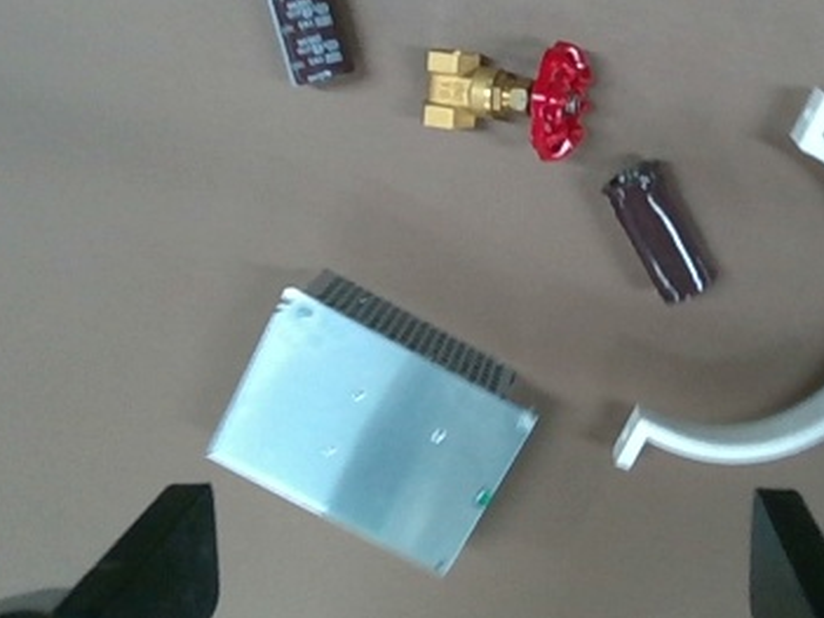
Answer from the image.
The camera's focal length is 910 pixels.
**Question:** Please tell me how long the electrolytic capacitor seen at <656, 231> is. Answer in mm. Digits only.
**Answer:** 68

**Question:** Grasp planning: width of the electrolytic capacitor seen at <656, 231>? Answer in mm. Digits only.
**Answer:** 30

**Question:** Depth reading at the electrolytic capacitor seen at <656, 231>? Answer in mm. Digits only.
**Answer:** 412

